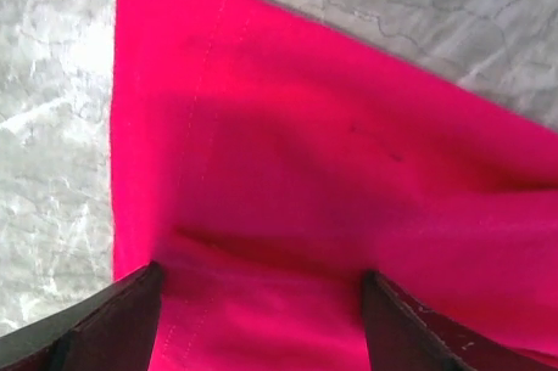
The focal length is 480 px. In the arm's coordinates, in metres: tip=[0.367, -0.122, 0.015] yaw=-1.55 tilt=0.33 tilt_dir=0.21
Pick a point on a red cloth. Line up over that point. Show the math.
Red cloth: at (288, 159)
Going straight down, the gripper lands at: (260, 279)
Offset right in the image: about 0.008 m
Offset up in the image: about 0.040 m
Image right, in the arm's axes = (cos(yaw), sin(yaw)) = (cos(-1.55), sin(-1.55)) = (0.021, -1.000)
Image up, in the arm's axes = (-sin(yaw), cos(yaw)) = (1.000, 0.021)
Move = offset right * image right + offset up * image up = 0.008 * (0.021, -1.000) + 0.040 * (1.000, 0.021) = (0.040, -0.007) m
New position = tip + move = (0.367, -0.122) + (0.040, -0.007) = (0.407, -0.129) m
Distance to move = sqrt(0.040^2 + (-0.007)^2) = 0.041 m
Lined up before the move (within 0.02 m)? 0.041 >= 0.02, so no
